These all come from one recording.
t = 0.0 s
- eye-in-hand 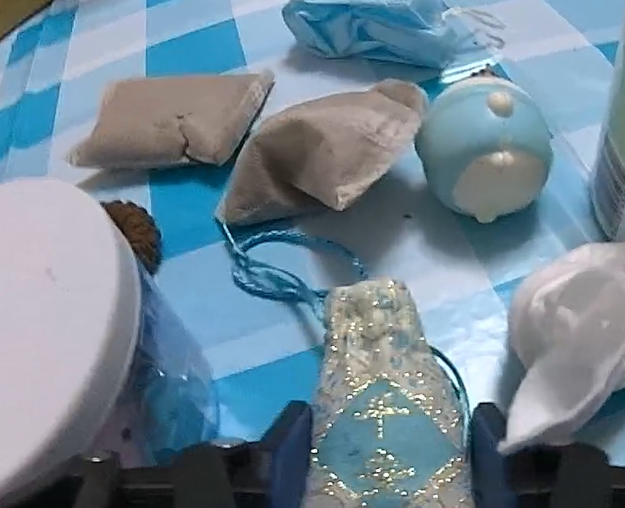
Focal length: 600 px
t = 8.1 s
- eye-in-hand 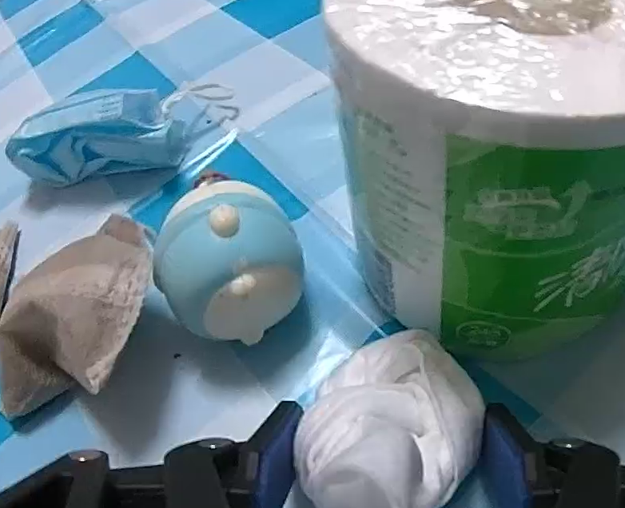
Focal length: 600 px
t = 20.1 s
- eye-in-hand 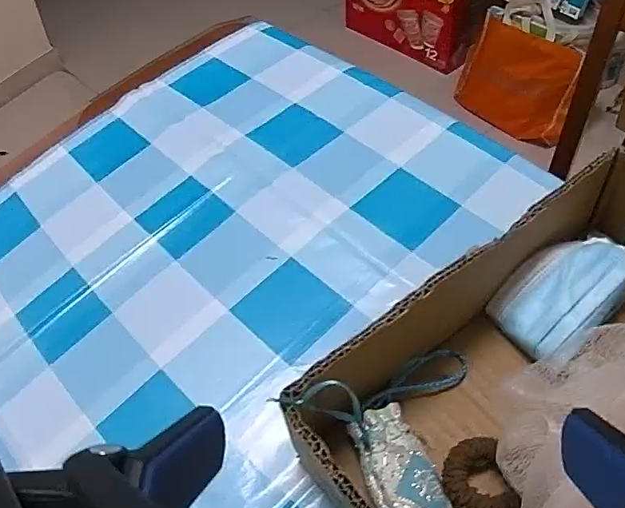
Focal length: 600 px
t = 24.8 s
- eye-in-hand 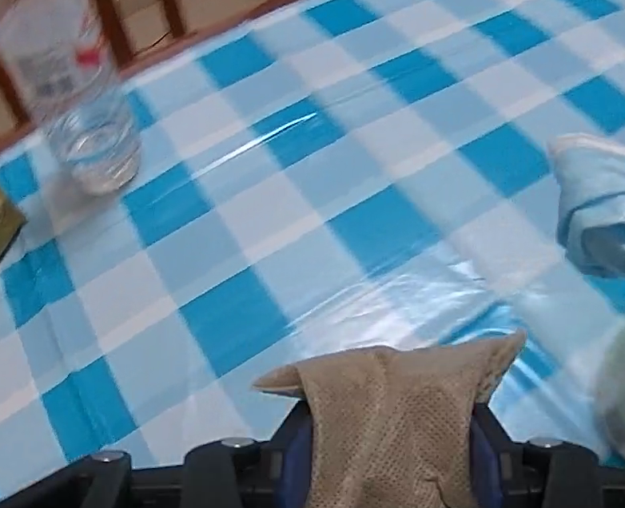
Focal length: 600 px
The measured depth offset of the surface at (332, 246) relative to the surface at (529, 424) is 3 inches.
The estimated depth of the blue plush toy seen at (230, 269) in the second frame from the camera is 6 inches.
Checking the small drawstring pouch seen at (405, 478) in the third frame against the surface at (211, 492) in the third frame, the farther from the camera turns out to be the surface at (211, 492) in the third frame.
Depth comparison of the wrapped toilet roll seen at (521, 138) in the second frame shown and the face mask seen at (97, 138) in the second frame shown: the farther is the face mask.
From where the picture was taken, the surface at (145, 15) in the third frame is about 80 inches away.
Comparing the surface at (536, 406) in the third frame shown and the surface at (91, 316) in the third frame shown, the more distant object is the surface at (91, 316) in the third frame shown.
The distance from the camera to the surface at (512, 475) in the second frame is 4 inches.
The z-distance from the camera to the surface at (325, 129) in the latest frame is 17 inches.
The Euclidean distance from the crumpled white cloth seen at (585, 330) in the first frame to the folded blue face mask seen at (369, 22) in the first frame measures 7 inches.
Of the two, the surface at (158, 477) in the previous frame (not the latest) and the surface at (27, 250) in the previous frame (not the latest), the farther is the surface at (27, 250) in the previous frame (not the latest).
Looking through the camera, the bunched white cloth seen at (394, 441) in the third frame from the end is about 5 inches away.
